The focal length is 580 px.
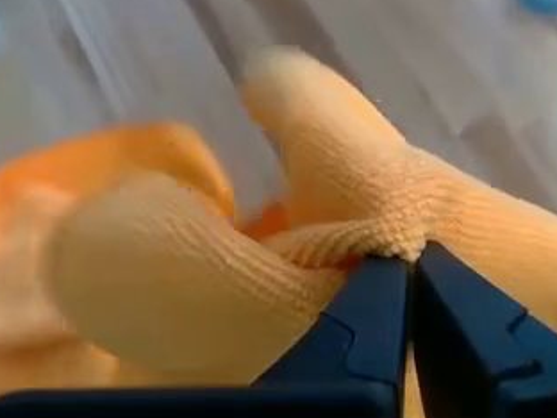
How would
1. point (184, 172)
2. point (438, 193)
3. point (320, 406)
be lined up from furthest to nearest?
point (184, 172) → point (438, 193) → point (320, 406)

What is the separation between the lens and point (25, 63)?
46.6 centimetres

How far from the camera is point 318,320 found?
0.074 m

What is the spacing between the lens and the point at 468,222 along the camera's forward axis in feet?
0.378

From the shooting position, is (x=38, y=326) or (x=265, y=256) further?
(x=38, y=326)

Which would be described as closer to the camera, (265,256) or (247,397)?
(247,397)

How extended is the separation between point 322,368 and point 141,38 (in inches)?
17.74

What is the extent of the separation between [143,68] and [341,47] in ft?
0.516

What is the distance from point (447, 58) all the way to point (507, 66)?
0.052 m

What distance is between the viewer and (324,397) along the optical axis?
0.118 feet

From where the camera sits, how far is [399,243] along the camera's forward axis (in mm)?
101

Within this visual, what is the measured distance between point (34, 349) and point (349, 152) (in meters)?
0.271

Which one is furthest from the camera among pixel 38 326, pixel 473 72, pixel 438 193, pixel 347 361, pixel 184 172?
pixel 473 72

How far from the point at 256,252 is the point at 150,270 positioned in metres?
0.026

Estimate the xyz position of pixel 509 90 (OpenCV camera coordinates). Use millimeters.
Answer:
(190, -97, 449)

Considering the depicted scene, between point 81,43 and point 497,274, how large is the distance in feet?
1.412

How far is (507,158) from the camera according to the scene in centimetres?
43.0

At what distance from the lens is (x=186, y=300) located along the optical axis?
132 millimetres

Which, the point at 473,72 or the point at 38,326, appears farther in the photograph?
the point at 473,72

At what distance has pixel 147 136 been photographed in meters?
0.421

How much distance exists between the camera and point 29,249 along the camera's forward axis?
375 millimetres

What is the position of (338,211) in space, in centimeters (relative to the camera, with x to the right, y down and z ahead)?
(1.3, 0.0, 11.9)

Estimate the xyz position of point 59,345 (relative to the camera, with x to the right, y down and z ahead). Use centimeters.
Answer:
(-11.4, 7.2, 33.3)
